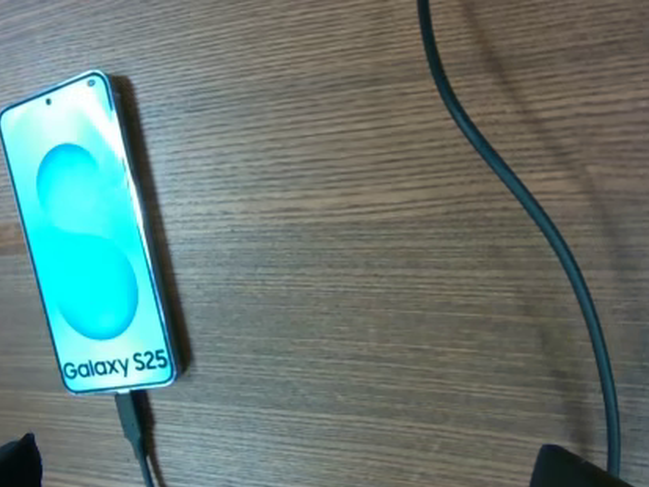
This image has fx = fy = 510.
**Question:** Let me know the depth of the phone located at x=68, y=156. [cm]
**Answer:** about 23.7 centimeters

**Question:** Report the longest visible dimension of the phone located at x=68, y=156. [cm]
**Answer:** about 14.5 centimeters

